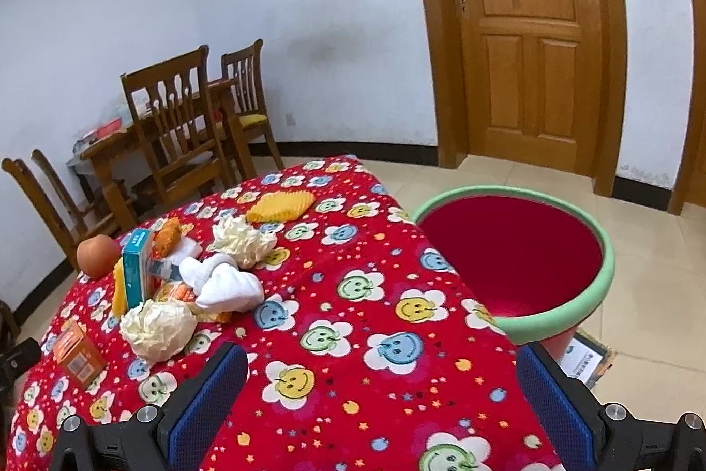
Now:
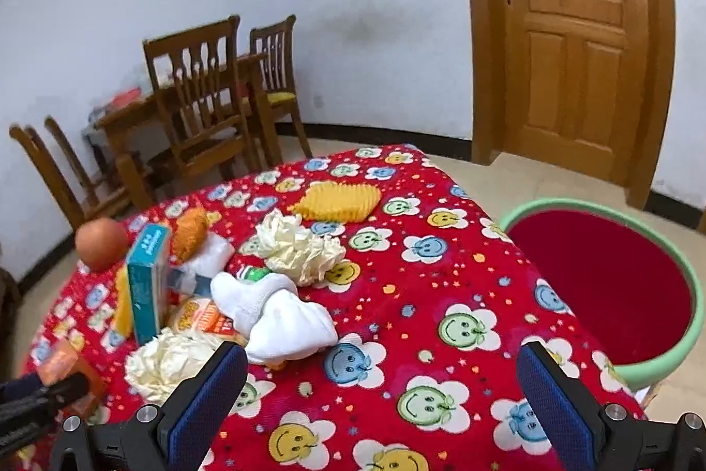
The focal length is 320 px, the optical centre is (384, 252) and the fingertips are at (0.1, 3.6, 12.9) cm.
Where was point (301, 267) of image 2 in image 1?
[242, 251]
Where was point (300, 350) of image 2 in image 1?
[232, 299]
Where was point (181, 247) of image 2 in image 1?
[161, 246]
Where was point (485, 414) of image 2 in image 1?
[363, 344]
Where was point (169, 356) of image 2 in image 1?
[149, 313]
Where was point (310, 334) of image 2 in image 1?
[238, 288]
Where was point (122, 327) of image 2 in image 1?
[117, 309]
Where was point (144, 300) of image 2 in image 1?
[133, 279]
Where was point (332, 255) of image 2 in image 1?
[265, 242]
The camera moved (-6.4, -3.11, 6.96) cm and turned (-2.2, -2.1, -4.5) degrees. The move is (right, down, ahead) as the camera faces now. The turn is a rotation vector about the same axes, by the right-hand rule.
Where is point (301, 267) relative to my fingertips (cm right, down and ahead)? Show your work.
Same point in image 1: (242, 251)
Lens distortion: too large to triangulate
Depth ~ 21.7 cm
Right of the camera ~ -5.8 cm
Down from the camera ~ 1.1 cm
Offset = (right, down, depth) - fingertips = (-5.8, 1.1, 21.7) - (0.1, 3.6, 12.9) = (-5.9, -2.5, 8.8) cm
Between the fingers? no
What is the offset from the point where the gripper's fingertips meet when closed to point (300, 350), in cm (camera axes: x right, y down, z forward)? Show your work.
Same point in image 1: (232, 299)
Lens distortion: noticeable, but triangulation still works here
With the camera's turn undone = (232, 299) rotated by (2.2, 2.1, 4.5) degrees = (244, 275)
Shift in y = 275 - 350 = -75 px
Pixels from centre = 275 - 252 = 23 px
Depth = (focal length * move down - pixels from centre * move ahead) / shift = (320 * (-3.11) - 23 * 6.96) / (-75) = (-995.2 - 160.08) / (-75) = -1155.28 / (-75) = 15.4 cm
Right of the camera ~ -4.3 cm
Down from the camera ~ 5.1 cm
Offset = (right, down, depth) - fingertips = (-4.3, 5.1, 15.4) - (0.1, 3.6, 12.9) = (-4.4, 1.5, 2.5) cm
Between the fingers? no
